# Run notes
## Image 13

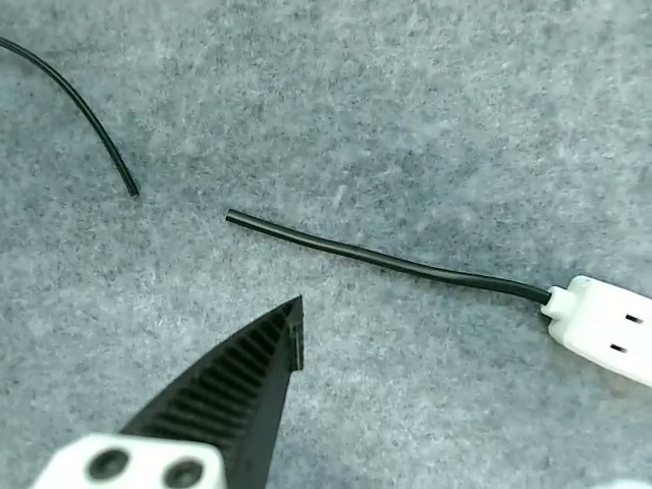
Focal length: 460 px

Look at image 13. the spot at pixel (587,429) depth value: 7in
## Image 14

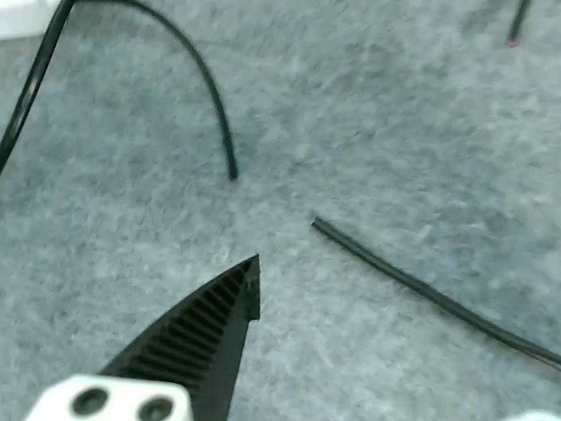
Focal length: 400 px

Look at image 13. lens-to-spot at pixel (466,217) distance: 7in
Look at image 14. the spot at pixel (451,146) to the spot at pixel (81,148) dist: 7in
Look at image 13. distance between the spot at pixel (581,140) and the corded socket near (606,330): 3in
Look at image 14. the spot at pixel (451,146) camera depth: 7in
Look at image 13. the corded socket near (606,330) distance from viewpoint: 7in
